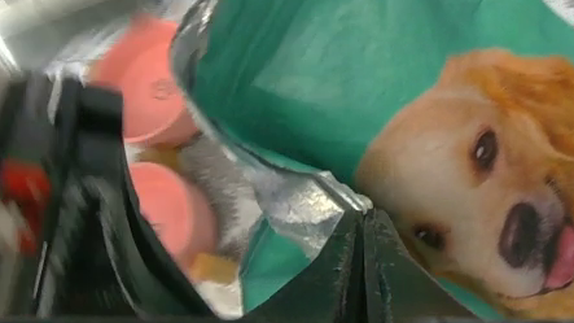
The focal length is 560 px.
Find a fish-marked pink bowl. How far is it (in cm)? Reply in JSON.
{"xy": [178, 212], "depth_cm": 48.4}
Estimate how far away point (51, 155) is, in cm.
13.4
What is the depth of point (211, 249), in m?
0.500
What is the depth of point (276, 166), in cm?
14.4
